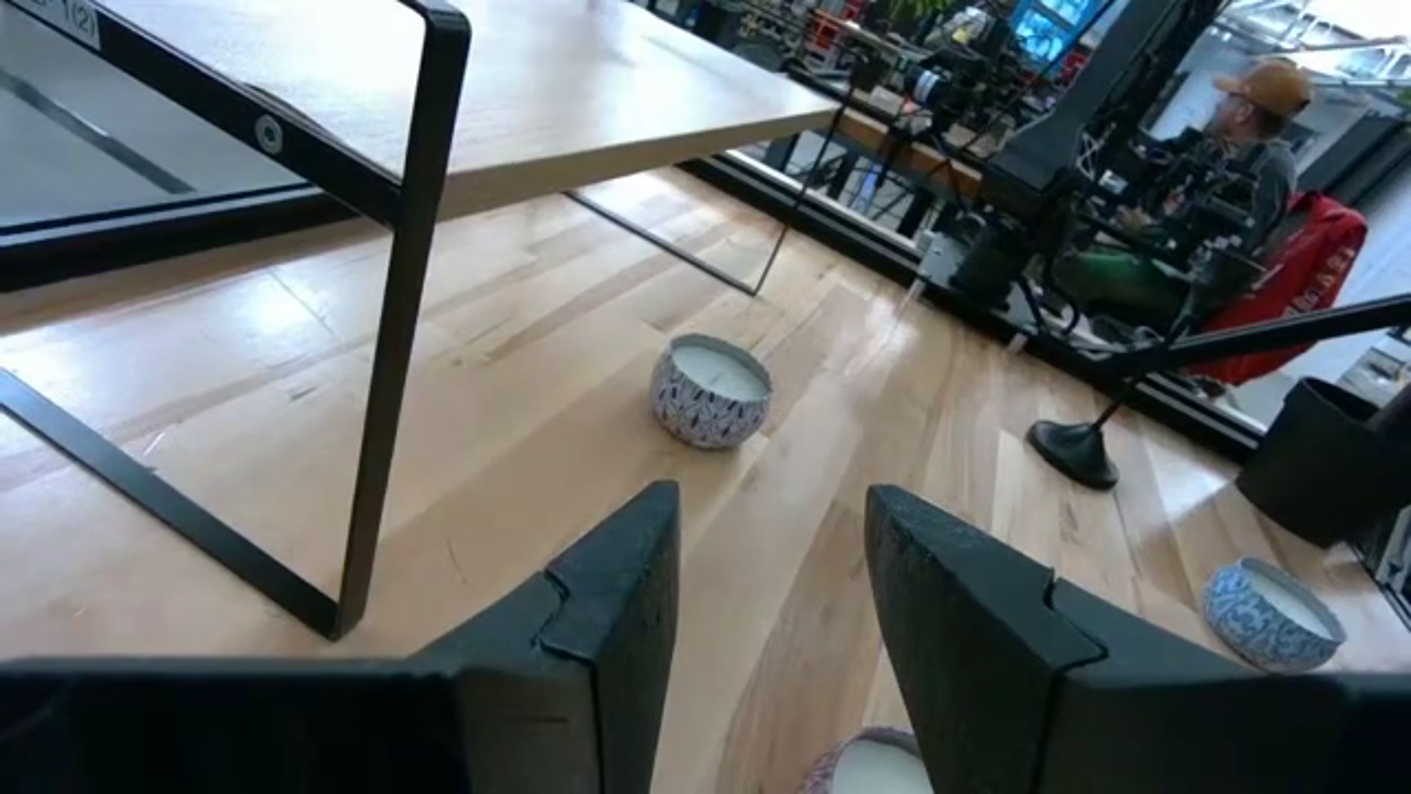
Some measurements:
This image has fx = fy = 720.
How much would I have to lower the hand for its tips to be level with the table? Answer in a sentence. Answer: I'd estimate 13.8 cm.
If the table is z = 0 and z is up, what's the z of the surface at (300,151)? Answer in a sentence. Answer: Its height is 14.2 cm.
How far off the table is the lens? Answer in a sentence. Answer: The camera is at 20.5 cm.
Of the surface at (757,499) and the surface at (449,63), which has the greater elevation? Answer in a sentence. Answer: The surface at (449,63) is higher.
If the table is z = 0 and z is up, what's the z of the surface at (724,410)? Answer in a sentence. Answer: Its height is 2.8 cm.
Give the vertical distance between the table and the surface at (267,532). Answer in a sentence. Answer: Its height is 0.0 cm.
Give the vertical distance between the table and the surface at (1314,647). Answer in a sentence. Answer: Its height is 3.1 cm.
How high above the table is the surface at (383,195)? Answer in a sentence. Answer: Its height is 14.3 cm.
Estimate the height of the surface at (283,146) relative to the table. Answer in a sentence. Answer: It's 14.1 cm up.
